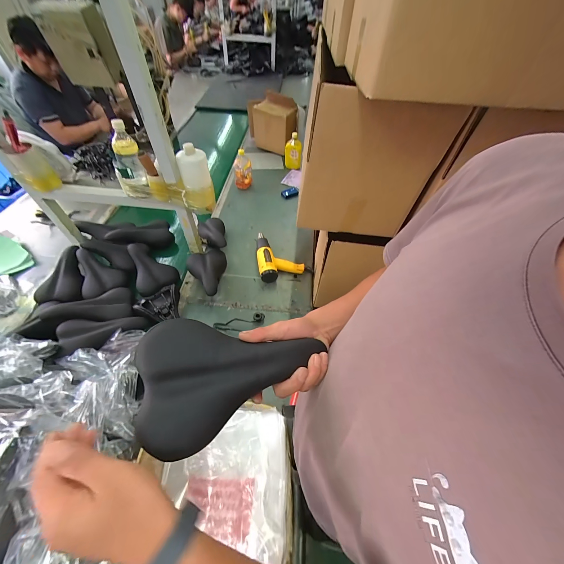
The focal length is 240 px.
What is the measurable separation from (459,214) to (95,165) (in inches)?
77.34

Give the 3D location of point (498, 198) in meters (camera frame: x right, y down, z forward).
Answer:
(0.190, -0.074, 0.215)

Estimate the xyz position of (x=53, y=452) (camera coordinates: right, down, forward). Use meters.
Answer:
(-0.213, 0.158, 0.228)

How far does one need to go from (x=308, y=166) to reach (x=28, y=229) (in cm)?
142.0

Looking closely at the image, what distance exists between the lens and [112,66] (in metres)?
1.393

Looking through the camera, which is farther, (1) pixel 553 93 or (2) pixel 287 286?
(2) pixel 287 286

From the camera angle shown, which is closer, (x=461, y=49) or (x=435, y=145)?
(x=461, y=49)

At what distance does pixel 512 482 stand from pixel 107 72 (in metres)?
2.232

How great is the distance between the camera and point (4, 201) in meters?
1.425

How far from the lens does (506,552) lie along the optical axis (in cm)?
12.4

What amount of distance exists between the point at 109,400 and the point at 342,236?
0.776 meters

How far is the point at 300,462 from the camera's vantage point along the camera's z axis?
38.0 cm

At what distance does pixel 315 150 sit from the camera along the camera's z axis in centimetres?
56.6

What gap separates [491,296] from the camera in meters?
0.168

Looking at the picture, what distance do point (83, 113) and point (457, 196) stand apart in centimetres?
274.7

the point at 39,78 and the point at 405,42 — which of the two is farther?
the point at 39,78

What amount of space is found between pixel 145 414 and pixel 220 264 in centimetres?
78.0

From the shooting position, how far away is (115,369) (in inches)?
26.98

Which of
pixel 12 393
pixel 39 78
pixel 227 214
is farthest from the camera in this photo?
pixel 39 78

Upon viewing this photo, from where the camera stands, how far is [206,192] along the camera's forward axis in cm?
87.4

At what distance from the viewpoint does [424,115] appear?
506 millimetres

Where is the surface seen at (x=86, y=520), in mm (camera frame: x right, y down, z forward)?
(-166, 203, 208)

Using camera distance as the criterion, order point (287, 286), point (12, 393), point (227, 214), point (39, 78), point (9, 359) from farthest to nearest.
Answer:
point (39, 78), point (227, 214), point (287, 286), point (9, 359), point (12, 393)
